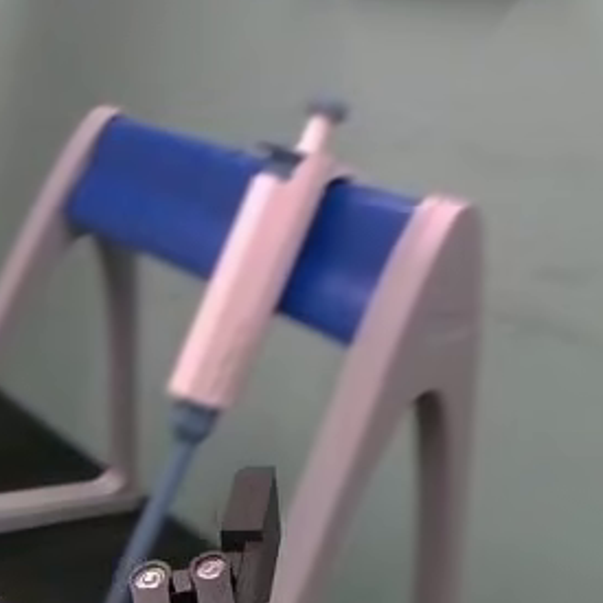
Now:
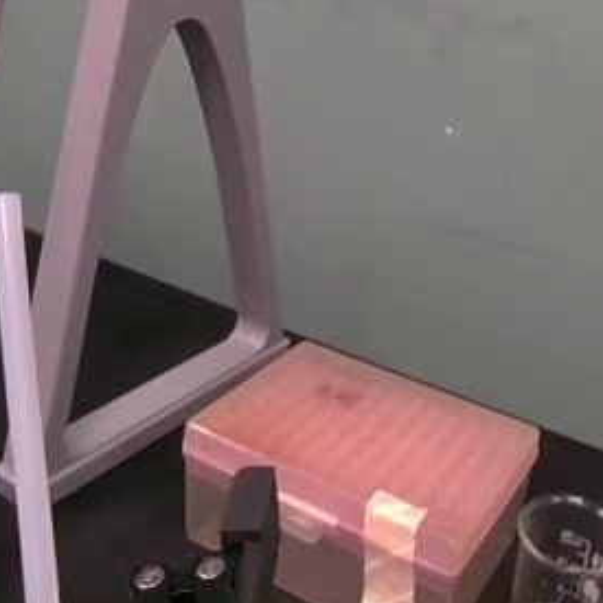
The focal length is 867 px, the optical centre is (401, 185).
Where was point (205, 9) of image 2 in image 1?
[446, 384]
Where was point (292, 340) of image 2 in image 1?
out of view
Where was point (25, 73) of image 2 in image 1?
hidden
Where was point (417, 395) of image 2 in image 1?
out of view
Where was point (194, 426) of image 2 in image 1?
out of view
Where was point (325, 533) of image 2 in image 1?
out of view
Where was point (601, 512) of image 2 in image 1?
out of view
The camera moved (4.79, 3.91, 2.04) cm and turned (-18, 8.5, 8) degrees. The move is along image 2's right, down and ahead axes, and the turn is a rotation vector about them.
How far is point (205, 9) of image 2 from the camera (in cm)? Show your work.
Match in image 1: (446, 384)
Lens distortion: small
Corrected for the turn = (446, 384) rotated by (18, -8.5, -8) degrees = (325, 109)
Parallax in x = 325 − 205 = 120 px
Pixels from centre = 325 − 401 = -76 px
Depth = (focal length × move right − pixels from centre × move ahead) / parallax = (867 × 4.79 − (-76) × 2.04) / 120 = (4152.93 − (-155.04)) / 120 = 4307.97 / 120 = 35.9 cm
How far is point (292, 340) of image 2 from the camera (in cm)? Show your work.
Match in image 1: out of view, so can't triangulate
Estimated depth ≈ 48.9 cm
